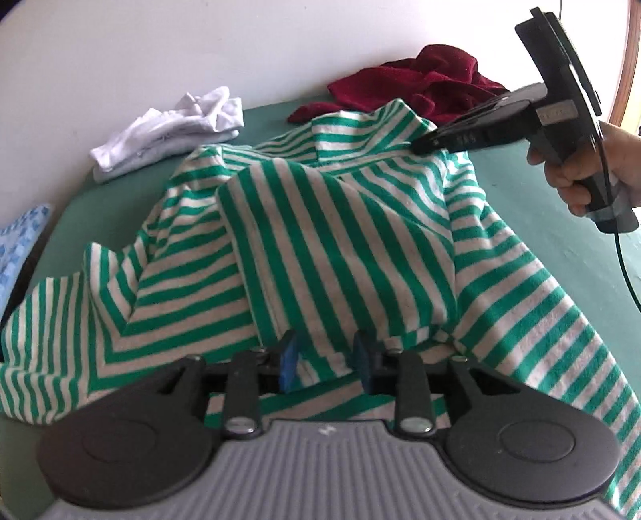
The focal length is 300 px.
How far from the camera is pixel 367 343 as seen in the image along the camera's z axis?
0.121m

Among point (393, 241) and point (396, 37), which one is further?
point (396, 37)

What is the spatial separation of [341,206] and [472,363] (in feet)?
0.414

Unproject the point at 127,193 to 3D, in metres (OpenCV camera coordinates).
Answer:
(-0.259, -0.093, 0.312)

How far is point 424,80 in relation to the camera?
385 mm

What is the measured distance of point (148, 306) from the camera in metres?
0.182

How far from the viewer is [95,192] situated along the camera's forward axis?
32.8 centimetres

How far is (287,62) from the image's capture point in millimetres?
442

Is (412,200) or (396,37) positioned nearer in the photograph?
(412,200)

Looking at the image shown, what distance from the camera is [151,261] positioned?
21.8cm

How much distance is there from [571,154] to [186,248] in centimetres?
28.9

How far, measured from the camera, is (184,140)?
352 mm

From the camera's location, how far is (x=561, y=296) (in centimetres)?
16.7

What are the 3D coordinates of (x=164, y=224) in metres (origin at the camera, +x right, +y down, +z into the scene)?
(-0.139, -0.035, 0.224)

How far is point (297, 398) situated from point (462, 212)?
0.174 m

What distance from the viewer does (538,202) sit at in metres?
0.260

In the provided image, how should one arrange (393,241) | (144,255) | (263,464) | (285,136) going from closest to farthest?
1. (263,464)
2. (393,241)
3. (144,255)
4. (285,136)

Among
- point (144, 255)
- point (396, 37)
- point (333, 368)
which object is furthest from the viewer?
point (396, 37)

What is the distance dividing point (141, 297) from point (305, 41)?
19.40 inches

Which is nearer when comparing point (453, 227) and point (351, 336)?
point (351, 336)

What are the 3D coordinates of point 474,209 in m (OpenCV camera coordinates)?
(0.113, -0.044, 0.209)

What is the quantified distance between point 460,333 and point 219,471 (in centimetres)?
15.3

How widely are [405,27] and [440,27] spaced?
0.286 feet
